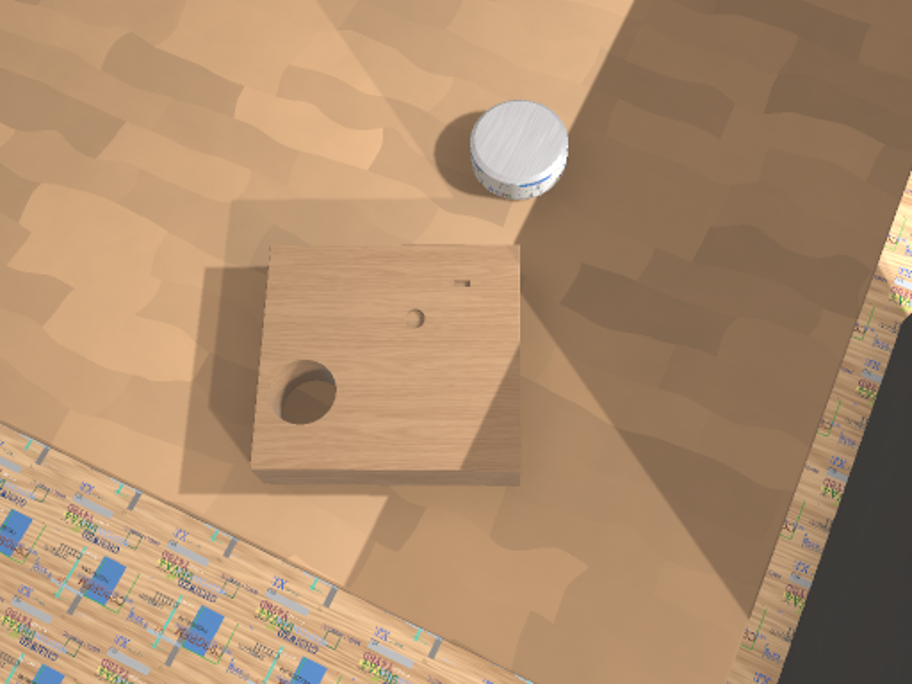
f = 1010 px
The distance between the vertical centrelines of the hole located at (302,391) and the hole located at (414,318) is 4 inches.
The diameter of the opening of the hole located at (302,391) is 2 inches.
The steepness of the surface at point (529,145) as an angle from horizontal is 0°.
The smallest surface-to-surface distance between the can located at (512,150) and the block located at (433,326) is 3 inches.
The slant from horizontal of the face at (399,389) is 0°.
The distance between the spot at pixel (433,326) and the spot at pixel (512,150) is 7 inches.
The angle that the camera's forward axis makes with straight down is 21°.
